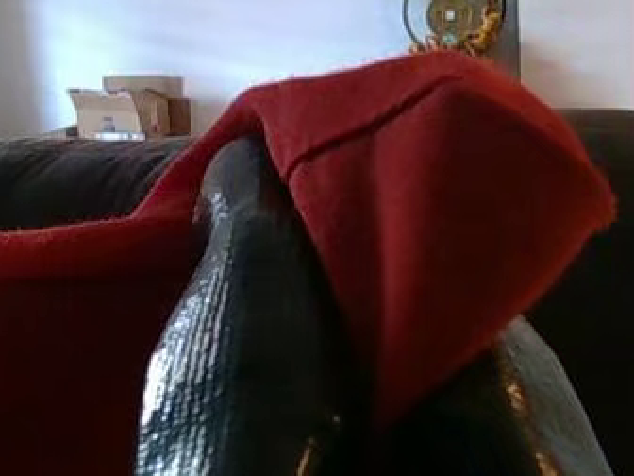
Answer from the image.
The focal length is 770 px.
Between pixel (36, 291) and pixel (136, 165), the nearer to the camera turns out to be pixel (36, 291).
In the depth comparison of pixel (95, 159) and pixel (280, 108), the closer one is pixel (280, 108).
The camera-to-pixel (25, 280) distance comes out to 9.0 cm.
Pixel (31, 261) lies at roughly 9.1 cm from the camera.
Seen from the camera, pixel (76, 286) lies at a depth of 9.1 cm.
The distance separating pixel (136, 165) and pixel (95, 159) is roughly 5.1 cm.
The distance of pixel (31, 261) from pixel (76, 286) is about 0.7 cm.
